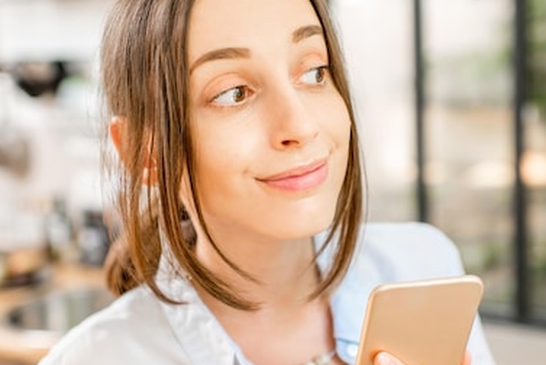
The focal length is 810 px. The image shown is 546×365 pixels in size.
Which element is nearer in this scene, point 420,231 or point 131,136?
point 131,136

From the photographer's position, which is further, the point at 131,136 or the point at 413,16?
the point at 413,16

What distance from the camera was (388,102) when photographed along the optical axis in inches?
100

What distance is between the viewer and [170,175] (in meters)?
0.80

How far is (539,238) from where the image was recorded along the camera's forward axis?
2.46 m

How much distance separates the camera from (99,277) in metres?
2.94

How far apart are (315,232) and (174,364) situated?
9.0 inches

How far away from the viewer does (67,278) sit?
9.77 ft

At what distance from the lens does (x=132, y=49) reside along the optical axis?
2.68ft

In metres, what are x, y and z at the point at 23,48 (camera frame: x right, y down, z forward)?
(-0.96, -0.52, 3.17)

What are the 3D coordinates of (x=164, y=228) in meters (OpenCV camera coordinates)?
(-0.11, 0.05, 0.85)

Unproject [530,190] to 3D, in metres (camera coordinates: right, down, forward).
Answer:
(0.76, 0.02, 2.39)

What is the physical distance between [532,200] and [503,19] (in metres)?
0.54

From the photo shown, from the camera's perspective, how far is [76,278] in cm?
296

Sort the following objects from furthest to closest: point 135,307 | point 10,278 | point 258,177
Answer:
1. point 10,278
2. point 135,307
3. point 258,177

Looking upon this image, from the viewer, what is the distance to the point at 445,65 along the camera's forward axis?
248 cm

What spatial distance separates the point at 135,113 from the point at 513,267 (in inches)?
73.3

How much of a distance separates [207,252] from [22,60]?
2.44m

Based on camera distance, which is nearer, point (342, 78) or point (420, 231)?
point (342, 78)

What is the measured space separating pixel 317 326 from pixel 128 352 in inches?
9.1

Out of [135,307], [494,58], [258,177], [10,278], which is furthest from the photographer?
[10,278]

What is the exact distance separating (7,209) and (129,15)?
2709mm

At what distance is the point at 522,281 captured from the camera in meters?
2.42
